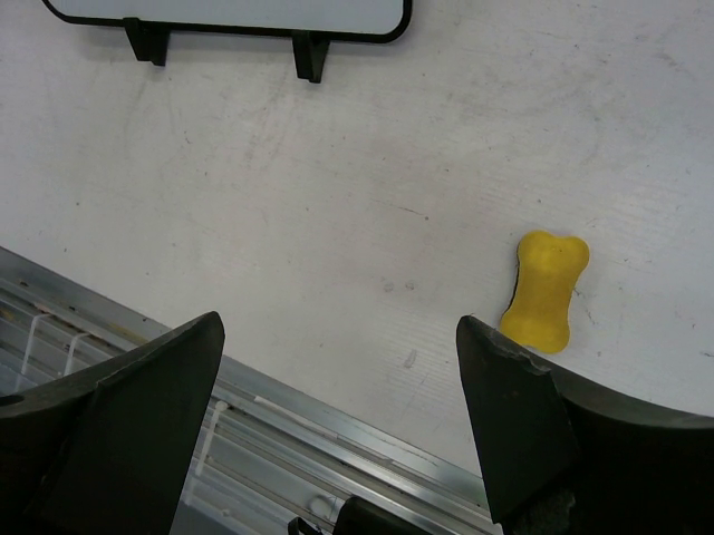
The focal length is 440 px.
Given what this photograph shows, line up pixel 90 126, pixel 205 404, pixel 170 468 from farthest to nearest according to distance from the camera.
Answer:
1. pixel 90 126
2. pixel 205 404
3. pixel 170 468

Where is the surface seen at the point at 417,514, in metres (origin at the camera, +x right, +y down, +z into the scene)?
(0.044, 0.174, 0.314)

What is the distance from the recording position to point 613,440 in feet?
0.193

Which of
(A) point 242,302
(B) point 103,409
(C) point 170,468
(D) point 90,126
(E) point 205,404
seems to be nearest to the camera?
(B) point 103,409

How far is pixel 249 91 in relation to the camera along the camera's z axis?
0.345 m

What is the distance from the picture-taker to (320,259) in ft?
1.083

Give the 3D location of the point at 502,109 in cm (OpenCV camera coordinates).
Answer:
(9.6, -10.9, 28.8)

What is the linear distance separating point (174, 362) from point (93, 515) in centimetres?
3.8

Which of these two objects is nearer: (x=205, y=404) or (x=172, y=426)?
(x=172, y=426)

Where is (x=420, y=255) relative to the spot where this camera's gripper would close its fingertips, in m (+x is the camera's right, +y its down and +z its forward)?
(0.050, -0.029, 0.158)

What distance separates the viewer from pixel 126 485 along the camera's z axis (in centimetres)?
8.8

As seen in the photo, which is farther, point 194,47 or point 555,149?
point 194,47

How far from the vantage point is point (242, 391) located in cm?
35.4

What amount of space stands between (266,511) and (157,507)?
0.286 metres

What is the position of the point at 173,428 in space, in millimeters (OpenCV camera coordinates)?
(-47, 39, 110)

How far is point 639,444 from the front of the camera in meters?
0.053

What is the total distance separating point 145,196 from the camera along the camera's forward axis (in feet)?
1.241

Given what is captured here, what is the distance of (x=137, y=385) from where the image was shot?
9.2 cm

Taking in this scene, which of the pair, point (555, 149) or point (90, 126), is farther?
point (90, 126)

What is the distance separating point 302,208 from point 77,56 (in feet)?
0.889

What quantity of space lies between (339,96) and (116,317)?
0.901 feet

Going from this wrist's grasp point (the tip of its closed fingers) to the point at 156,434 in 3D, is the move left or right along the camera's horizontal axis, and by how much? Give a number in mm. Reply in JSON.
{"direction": "left", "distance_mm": 40}

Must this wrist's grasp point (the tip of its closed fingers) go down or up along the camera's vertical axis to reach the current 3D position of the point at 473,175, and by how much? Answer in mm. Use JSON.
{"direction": "up", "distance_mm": 83}

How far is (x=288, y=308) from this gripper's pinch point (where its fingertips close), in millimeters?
196

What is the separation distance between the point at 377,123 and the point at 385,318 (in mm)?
141

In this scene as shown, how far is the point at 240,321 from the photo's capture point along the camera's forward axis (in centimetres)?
35.2

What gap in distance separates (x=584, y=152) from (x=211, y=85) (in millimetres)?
286
